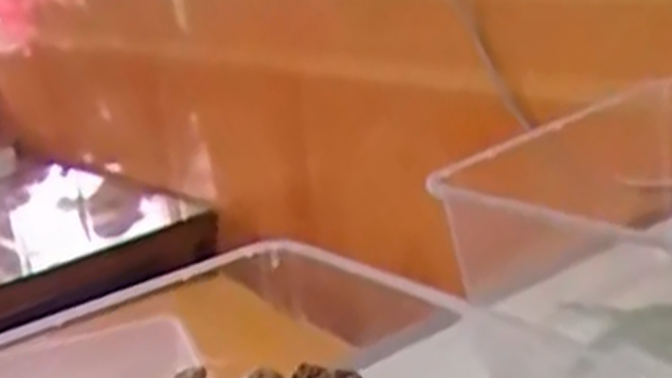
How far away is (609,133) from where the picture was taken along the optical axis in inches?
32.66

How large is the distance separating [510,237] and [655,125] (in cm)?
16.3

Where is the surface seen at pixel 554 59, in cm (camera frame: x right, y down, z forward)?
(27.4, -16.3, 130.9)

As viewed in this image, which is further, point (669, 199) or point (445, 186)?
point (669, 199)

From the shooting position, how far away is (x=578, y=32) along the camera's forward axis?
1288 mm

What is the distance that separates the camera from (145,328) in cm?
116.7

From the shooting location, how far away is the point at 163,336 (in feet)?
3.855

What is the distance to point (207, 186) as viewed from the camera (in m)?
2.942

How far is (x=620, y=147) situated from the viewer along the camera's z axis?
84.5 cm

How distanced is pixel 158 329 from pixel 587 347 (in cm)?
58.3

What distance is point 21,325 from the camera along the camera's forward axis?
166.5cm

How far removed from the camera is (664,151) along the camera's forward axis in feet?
2.895

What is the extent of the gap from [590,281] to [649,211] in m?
0.092

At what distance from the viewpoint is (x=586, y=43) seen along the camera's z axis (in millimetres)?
1299

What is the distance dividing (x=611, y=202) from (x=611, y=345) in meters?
0.184

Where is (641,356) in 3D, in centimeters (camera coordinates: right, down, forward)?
(20.8, 11.5, 70.8)

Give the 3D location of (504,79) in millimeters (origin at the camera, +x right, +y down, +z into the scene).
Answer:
(212, -138, 1320)

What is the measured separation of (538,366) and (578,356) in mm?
28

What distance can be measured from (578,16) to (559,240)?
1.638 ft
